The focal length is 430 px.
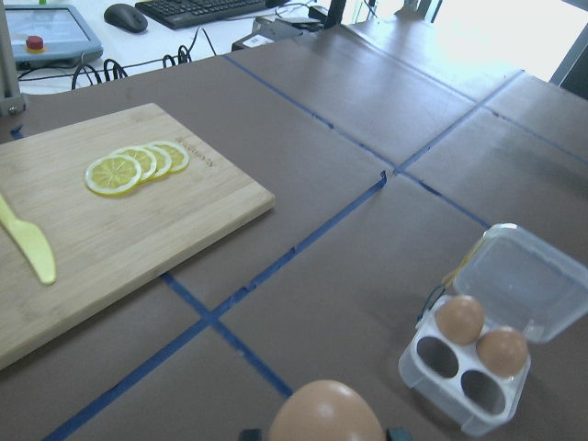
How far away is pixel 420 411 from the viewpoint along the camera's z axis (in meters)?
0.41

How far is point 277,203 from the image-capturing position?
1.976 ft

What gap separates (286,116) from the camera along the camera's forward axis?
805 millimetres

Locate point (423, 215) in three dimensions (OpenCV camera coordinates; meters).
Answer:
(0.207, -0.012, 0.687)

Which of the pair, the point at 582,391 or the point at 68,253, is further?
the point at 582,391

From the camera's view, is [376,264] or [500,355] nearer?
[500,355]

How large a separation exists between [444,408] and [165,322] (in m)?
0.27

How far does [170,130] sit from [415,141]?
19.92 inches

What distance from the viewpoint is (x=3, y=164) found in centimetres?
47.0

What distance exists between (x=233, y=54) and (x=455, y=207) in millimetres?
579

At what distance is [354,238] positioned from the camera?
0.59 metres

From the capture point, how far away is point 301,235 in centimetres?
56.0

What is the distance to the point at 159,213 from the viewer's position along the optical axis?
1.584ft

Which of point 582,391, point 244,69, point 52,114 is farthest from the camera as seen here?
point 244,69

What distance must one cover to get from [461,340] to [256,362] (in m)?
0.20

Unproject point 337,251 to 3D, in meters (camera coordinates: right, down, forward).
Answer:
(0.056, 0.037, 0.559)

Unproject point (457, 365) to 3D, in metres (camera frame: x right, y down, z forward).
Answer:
(0.153, 0.133, 0.400)

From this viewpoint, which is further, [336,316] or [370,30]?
[370,30]

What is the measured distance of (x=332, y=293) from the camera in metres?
0.50

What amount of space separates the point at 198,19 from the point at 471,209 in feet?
3.32

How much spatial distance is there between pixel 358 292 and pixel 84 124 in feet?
1.38

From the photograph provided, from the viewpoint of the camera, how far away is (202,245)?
1.564 ft

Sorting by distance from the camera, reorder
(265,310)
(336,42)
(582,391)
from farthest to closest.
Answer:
(336,42) > (582,391) > (265,310)
